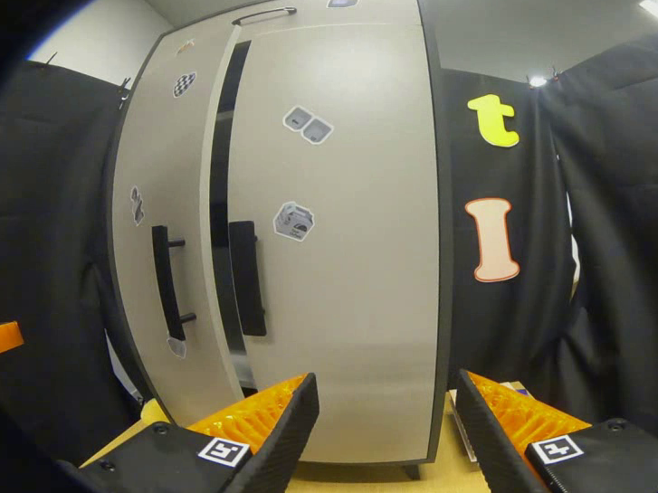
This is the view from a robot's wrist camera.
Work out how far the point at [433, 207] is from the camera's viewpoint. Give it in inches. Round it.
12 in
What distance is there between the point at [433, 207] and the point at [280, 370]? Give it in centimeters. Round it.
31 cm
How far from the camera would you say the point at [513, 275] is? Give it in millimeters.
824 mm
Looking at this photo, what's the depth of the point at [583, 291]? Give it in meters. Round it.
0.72 m
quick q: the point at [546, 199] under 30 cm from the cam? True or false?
false
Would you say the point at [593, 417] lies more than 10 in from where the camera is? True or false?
true
